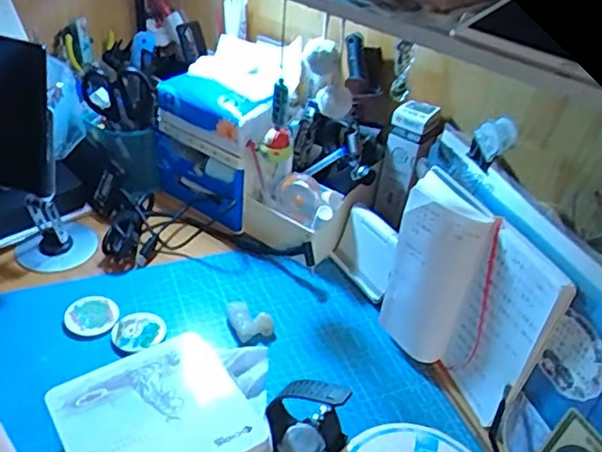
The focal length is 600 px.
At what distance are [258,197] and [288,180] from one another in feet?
0.185

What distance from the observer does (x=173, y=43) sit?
1070mm

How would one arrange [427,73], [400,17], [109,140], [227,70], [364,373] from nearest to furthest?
[400,17] → [364,373] → [427,73] → [109,140] → [227,70]

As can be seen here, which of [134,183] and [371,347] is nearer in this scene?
[371,347]

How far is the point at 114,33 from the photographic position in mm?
1007

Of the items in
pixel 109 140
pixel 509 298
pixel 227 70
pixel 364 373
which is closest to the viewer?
pixel 509 298

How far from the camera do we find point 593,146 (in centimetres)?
70.5

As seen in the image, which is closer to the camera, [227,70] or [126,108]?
[126,108]

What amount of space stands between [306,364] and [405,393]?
0.367 ft

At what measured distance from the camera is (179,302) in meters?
0.719

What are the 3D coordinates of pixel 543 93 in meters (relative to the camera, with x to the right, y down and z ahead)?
(0.294, -0.161, 0.729)

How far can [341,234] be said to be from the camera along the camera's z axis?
2.625 ft

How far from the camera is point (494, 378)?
58.5cm

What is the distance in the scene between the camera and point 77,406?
524 millimetres

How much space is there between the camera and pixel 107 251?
0.765m

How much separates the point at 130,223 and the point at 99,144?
0.142 meters

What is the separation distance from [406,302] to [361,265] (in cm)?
14.2

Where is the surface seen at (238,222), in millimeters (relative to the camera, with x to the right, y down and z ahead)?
(-87, -4, 832)

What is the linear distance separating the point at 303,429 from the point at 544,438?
21.9 cm

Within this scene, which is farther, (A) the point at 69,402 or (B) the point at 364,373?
(B) the point at 364,373

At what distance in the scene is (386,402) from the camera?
634 millimetres

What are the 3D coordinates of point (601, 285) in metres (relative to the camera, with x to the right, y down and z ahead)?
(0.233, 0.046, 0.465)

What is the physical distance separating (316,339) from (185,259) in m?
0.209
